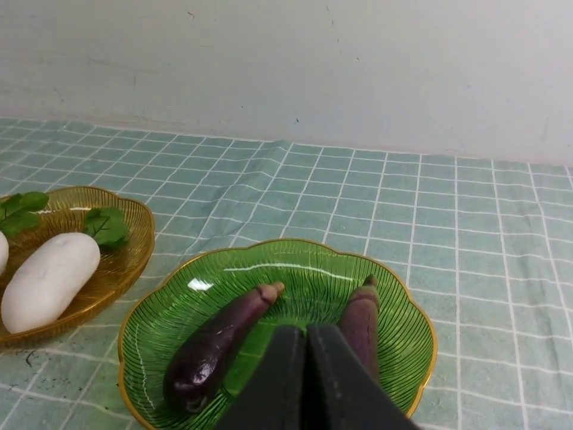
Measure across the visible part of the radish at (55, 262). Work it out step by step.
True size ~ 5.5 cm
Endpoints: (38, 248), (82, 286)
Apparent size = sqrt((82 - 38)**2 + (286 - 248)**2) = 58 px
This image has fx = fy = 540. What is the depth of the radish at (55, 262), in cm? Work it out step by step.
Depth = focal length * true size / apparent size = 540 * 5.5 / 58 = 51.2 cm
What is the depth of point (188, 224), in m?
0.644
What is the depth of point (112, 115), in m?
0.902
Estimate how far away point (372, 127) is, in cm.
79.9
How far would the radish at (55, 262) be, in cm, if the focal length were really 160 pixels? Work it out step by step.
Depth = focal length * true size / apparent size = 160 * 5.5 / 58 = 15.2 cm
